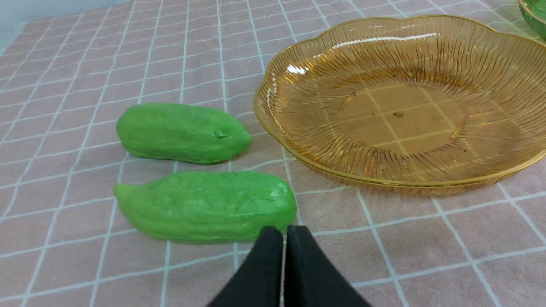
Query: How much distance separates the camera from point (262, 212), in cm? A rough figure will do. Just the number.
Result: 24
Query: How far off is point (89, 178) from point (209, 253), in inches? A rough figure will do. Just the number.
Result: 6
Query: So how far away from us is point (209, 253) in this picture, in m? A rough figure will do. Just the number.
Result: 0.27
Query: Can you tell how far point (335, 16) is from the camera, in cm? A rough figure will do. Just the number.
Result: 53
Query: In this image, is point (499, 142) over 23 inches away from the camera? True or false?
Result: False.
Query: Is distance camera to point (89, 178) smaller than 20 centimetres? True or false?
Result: False.
